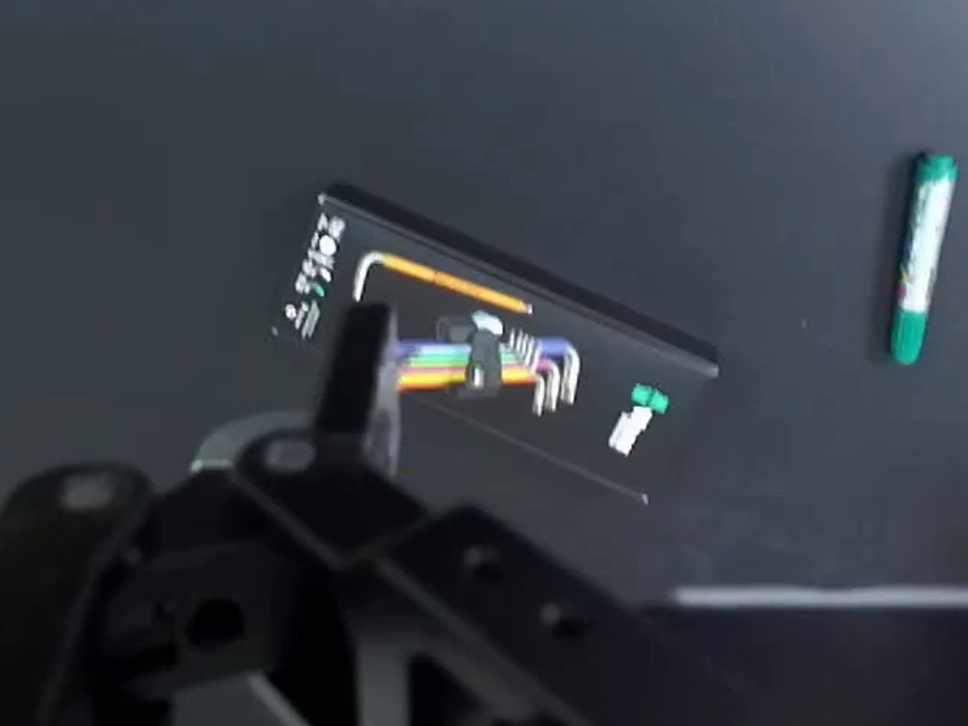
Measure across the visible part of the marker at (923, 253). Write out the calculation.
Real size ≈ 11.9 cm
Edges: (909, 363), (937, 155)
Apparent size = √((937 - 909)² + (363 - 155)²) = 210 px
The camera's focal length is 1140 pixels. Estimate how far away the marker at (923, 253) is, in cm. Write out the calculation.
Distance from the camera = focal length · real size / apparent size = 1140 · 11.9 / 210 = 64.6 cm
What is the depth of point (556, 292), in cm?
64.5
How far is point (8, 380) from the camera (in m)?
0.754
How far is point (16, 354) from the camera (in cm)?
74.7
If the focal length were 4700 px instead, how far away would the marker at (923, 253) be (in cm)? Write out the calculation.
Distance from the camera = focal length · real size / apparent size = 4700 · 11.9 / 210 = 266.3 cm
